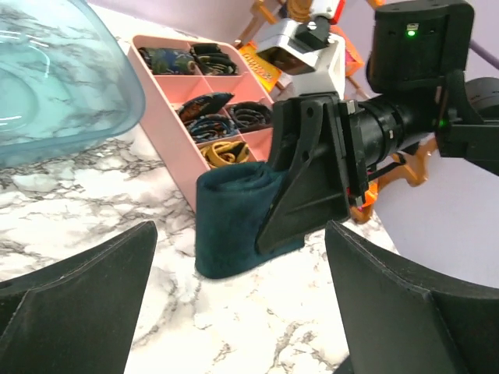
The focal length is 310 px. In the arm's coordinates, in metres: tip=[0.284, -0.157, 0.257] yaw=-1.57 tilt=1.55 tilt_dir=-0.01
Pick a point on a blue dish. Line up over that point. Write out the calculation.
Blue dish: pixel (72, 91)
Going straight down, the gripper lands at: (102, 331)
Gap right in the image ~ -0.128 m
Gap up in the image ~ 0.284 m
Image right, in the arm's axes = (cos(yaw), sin(yaw)) = (cos(-1.57), sin(-1.57)) = (0.001, -1.000)
Image up, in the arm's axes = (-sin(yaw), cos(yaw)) = (1.000, 0.001)
Move = gap right * image right + gap up * image up = -0.128 * (0.001, -1.000) + 0.284 * (1.000, 0.001) = (0.284, 0.128) m
Target = tip + move = (0.284, -0.157) + (0.284, 0.128) = (0.568, -0.029) m
Distance to move = sqrt(0.284**2 + 0.128**2) = 0.312 m
Lined up before the move (within 0.02 m)? 0.312 >= 0.02, so no
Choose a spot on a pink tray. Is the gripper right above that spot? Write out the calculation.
Pink tray: pixel (165, 122)
Going straight down, the gripper lands at: (102, 331)
Gap right in the image ~ -0.009 m, after correcting for the viewing angle (in raw pixels, the point is right of the landing spot)
Gap up in the image ~ 0.249 m
Image right, in the arm's axes = (cos(yaw), sin(yaw)) = (cos(-1.57), sin(-1.57)) = (0.001, -1.000)
Image up, in the arm's axes = (-sin(yaw), cos(yaw)) = (1.000, 0.001)
Move = gap right * image right + gap up * image up = -0.009 * (0.001, -1.000) + 0.249 * (1.000, 0.001) = (0.249, 0.009) m
Target = tip + move = (0.284, -0.157) + (0.249, 0.009) = (0.533, -0.148) m
Distance to move = sqrt(0.249**2 + 0.009**2) = 0.249 m
Lined up (within 0.02 m)? 0.249 >= 0.02, so no
